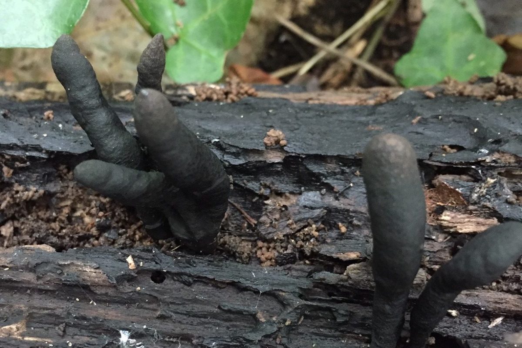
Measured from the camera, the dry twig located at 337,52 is 26.0 cm away.
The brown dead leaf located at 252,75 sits 25.3 cm from the camera.
